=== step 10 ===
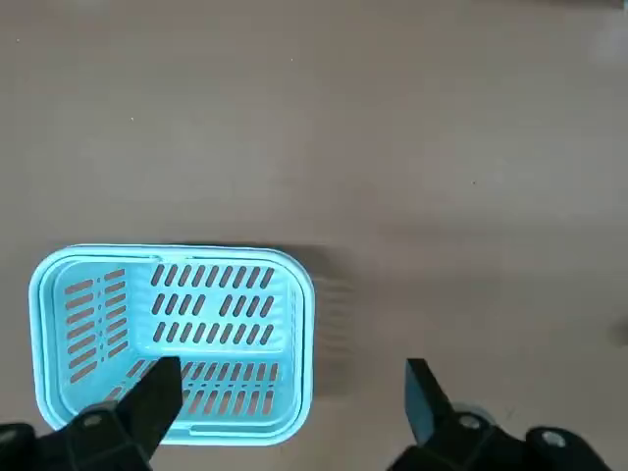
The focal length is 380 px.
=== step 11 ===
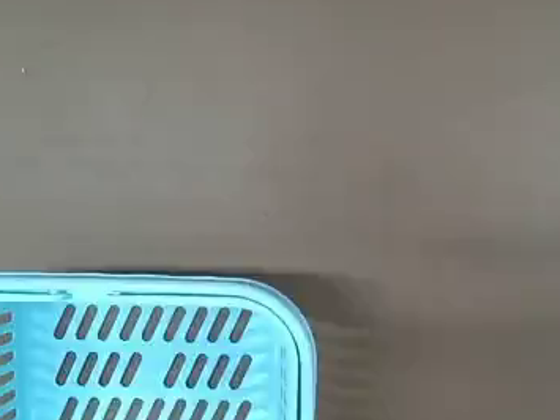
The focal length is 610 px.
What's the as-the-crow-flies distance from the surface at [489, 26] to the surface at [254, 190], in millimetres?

270

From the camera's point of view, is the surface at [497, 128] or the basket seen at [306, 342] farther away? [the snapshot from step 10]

surface at [497, 128]

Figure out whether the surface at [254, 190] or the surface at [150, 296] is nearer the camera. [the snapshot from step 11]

surface at [150, 296]

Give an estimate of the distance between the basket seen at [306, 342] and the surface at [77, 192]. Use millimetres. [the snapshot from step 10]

437

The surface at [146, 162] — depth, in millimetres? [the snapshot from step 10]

583

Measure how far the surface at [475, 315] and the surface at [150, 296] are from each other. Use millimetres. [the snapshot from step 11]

326

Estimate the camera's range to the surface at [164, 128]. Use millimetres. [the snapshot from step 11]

601

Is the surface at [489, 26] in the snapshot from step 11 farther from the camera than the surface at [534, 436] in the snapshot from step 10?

yes

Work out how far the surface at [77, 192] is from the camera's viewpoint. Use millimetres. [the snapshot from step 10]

588

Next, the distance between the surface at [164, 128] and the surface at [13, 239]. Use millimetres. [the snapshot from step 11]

184

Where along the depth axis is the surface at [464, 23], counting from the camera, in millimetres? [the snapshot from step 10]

560

